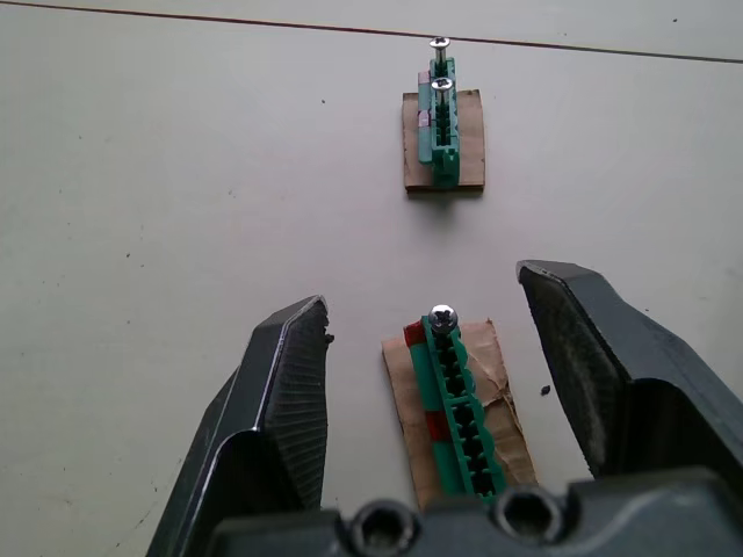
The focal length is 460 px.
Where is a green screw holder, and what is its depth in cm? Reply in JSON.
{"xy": [468, 467], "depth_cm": 10.9}
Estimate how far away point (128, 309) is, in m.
0.154
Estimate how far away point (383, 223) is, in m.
0.161
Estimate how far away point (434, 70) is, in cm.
16.3
